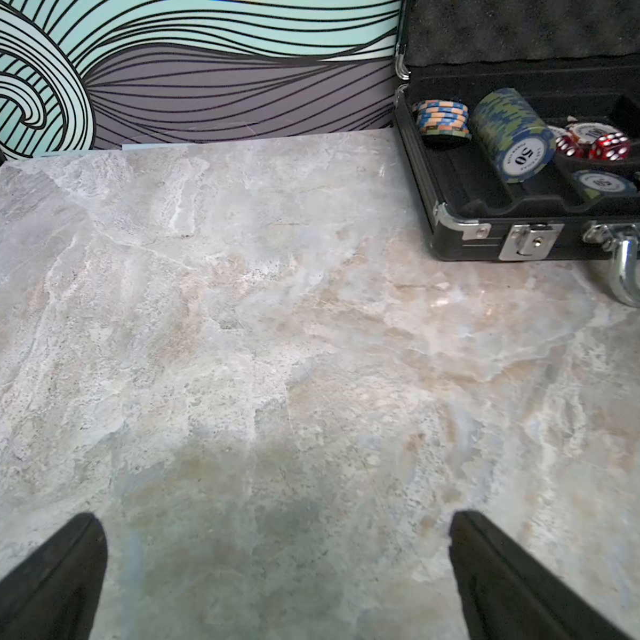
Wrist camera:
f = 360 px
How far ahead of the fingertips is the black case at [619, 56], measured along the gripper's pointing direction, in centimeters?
30.9 centimeters

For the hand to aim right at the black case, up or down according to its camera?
Up

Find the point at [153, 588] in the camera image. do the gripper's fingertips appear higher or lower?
Higher

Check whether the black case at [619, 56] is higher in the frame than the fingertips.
Yes

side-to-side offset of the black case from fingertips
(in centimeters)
Right 29.4 centimeters

